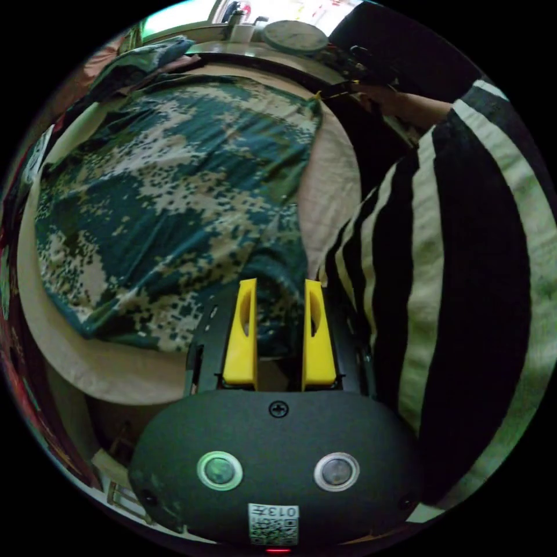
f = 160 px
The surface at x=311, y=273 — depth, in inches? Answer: 8.9 inches
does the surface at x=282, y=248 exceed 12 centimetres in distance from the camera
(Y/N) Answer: Y
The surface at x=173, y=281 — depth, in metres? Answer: 0.169 metres
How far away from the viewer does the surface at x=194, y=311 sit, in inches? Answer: 6.9 inches
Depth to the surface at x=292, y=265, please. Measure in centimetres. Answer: 21.0 centimetres
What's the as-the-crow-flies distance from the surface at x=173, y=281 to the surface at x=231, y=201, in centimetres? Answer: 12.6 centimetres
